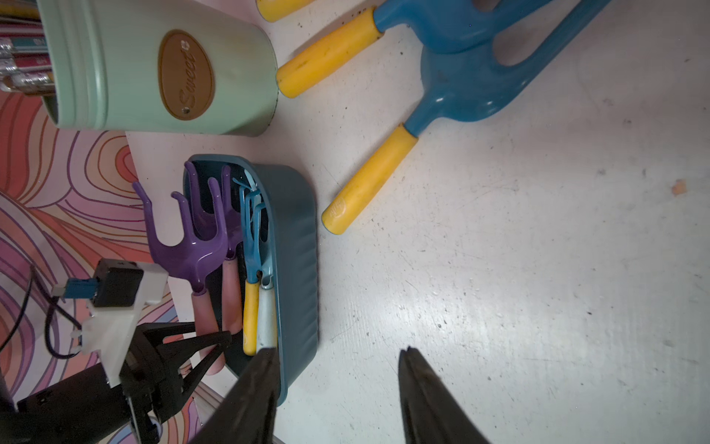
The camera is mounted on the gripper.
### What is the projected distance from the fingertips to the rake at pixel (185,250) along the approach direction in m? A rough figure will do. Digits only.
0.17

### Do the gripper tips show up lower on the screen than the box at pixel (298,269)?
Yes.

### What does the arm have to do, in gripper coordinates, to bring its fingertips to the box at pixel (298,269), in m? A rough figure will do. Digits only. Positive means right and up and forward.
-0.04, -0.05, 0.13

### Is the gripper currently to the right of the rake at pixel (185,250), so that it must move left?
Yes.

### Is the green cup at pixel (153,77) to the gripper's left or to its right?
left

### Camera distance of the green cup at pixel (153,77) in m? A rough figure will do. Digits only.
0.17

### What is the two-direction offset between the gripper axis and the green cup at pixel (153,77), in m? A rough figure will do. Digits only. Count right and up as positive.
-0.13, 0.09

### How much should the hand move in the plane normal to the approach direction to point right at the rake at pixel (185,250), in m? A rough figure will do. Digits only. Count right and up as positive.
-0.18, -0.07

